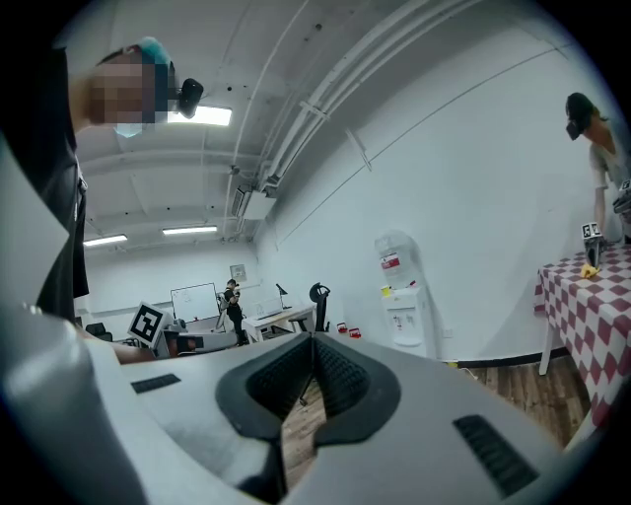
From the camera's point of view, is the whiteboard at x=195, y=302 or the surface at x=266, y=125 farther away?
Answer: The whiteboard at x=195, y=302
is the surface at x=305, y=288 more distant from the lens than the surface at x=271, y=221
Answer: No
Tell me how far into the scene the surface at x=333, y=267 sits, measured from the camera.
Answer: ~1.98 m
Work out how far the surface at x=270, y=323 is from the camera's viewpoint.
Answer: ~1.87 m
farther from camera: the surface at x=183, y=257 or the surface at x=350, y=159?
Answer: The surface at x=183, y=257
